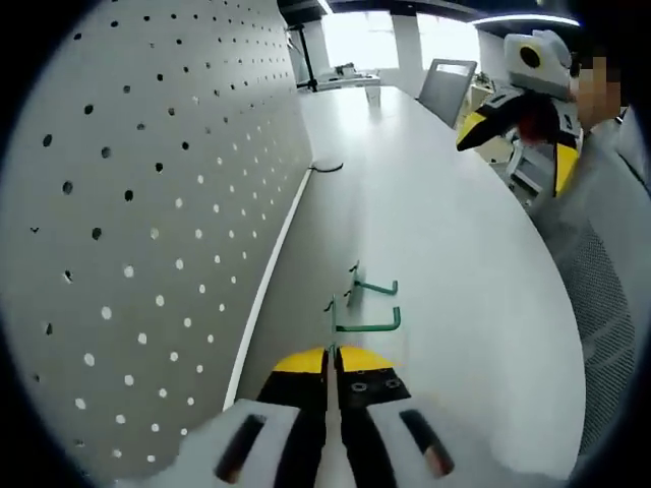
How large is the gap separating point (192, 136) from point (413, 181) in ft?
0.970

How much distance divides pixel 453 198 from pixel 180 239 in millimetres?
312

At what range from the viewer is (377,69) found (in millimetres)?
3467

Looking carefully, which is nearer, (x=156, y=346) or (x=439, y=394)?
(x=156, y=346)

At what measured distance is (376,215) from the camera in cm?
26.1

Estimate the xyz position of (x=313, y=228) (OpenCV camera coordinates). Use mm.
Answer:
(-17, -25, 263)

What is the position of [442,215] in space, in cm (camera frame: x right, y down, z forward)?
(14.5, -4.2, 24.2)

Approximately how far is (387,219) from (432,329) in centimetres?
14.3

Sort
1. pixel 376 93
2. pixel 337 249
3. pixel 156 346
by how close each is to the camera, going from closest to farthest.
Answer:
pixel 156 346 → pixel 337 249 → pixel 376 93

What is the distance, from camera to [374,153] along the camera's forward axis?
389 mm

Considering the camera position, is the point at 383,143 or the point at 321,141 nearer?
the point at 383,143

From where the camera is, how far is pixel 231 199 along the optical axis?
157 millimetres

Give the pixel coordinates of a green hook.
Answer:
(368, 327)

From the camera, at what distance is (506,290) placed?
0.157 meters

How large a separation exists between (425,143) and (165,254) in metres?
0.492

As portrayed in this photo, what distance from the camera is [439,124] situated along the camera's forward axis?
1.652 ft

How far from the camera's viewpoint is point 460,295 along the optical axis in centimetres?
16.8

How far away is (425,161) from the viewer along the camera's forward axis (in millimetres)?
343
